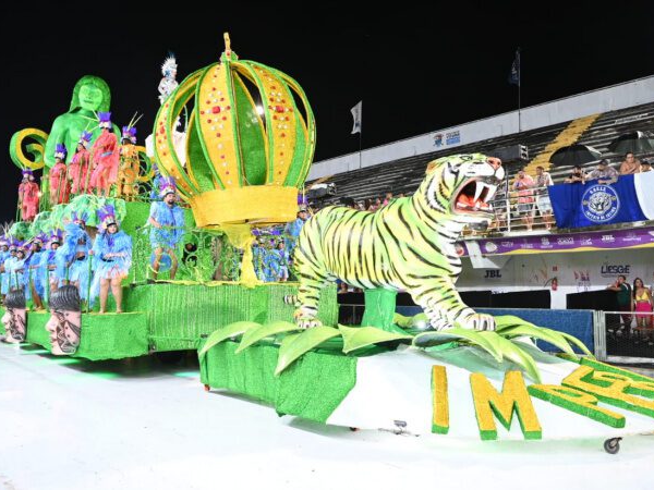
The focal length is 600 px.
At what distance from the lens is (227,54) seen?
6.92m

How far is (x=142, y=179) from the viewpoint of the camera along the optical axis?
9601 mm

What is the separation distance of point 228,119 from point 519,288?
9135 mm

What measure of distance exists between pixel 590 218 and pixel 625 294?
56.9 inches

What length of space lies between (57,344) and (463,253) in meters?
8.47

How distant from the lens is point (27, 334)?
934 centimetres

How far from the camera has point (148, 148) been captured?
9.14 meters

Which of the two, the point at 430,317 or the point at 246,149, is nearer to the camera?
the point at 430,317

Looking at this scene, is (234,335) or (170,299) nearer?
(234,335)

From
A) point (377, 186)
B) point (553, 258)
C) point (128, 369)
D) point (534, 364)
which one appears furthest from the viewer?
point (377, 186)

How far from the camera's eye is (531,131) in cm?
1848

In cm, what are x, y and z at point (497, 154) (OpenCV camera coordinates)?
(308, -164, 1079)

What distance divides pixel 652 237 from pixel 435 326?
7066 mm

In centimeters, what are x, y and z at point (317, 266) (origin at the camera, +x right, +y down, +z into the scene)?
(-8, 19, 546)

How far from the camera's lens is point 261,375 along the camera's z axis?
528 cm

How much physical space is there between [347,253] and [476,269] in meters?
9.86

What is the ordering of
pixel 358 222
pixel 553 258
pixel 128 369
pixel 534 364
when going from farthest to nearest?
1. pixel 553 258
2. pixel 128 369
3. pixel 358 222
4. pixel 534 364

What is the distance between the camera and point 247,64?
266 inches

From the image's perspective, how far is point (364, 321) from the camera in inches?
204

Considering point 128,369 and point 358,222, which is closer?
point 358,222

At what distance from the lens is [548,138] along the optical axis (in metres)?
17.0

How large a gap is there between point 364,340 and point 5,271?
30.8 feet

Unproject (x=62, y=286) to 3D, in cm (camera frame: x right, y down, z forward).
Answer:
(-328, 52, 748)
